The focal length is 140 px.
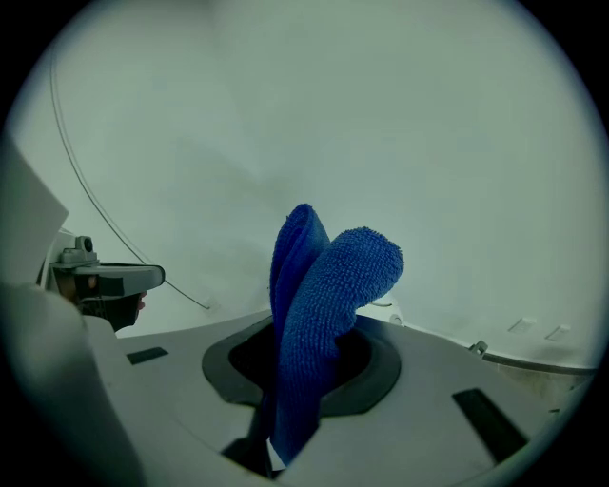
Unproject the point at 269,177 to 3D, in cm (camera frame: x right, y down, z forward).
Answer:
(-17.7, -31.4, 66.8)

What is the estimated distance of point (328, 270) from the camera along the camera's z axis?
0.219 ft

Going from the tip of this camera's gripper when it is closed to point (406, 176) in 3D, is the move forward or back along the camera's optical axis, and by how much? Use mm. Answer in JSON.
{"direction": "forward", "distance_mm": 206}

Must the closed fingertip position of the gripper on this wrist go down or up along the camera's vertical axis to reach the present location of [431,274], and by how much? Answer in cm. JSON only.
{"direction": "down", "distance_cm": 6.5}

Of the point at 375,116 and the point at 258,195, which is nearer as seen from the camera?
the point at 375,116

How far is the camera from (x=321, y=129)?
0.39 metres

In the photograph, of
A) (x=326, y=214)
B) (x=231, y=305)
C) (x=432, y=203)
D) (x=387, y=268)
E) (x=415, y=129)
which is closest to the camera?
(x=387, y=268)

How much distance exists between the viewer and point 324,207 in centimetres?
57.0

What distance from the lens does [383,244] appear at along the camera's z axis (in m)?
0.07

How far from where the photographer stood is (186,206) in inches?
19.92

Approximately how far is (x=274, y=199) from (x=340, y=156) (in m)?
0.43

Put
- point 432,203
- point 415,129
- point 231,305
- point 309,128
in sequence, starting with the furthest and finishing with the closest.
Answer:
point 231,305 > point 309,128 > point 432,203 > point 415,129

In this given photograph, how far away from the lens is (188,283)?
0.56m

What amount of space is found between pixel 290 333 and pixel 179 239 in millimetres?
710

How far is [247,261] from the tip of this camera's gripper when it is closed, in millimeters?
751

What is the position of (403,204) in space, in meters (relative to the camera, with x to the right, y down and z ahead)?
(0.282, -0.103, 0.360)

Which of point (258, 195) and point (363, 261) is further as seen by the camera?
point (258, 195)

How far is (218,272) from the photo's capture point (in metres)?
0.67

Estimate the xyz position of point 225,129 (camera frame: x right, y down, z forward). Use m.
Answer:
(-0.383, -0.529, 0.532)

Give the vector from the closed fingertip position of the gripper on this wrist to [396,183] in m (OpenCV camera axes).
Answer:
(0.256, -0.211, 0.235)

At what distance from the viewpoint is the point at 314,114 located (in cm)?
36.2

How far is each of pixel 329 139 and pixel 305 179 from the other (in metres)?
0.19

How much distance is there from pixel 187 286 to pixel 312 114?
874mm

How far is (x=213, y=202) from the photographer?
0.59 meters

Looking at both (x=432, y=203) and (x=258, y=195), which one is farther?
(x=258, y=195)

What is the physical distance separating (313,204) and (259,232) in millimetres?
381

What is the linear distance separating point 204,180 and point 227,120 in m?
0.32
